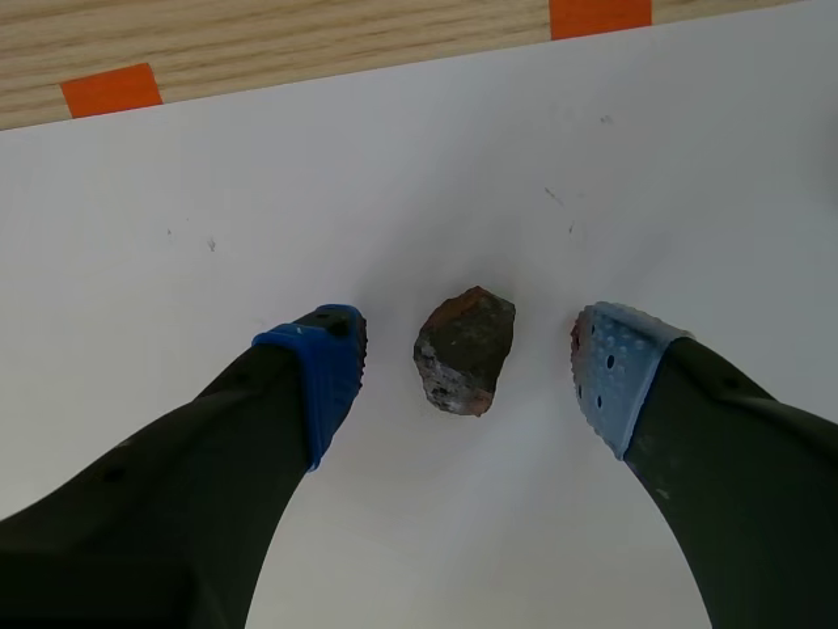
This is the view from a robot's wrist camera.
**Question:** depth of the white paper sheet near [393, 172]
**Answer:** about 4.4 inches

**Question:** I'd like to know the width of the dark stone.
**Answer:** about 0.7 inches

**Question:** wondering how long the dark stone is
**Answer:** about 1.1 inches

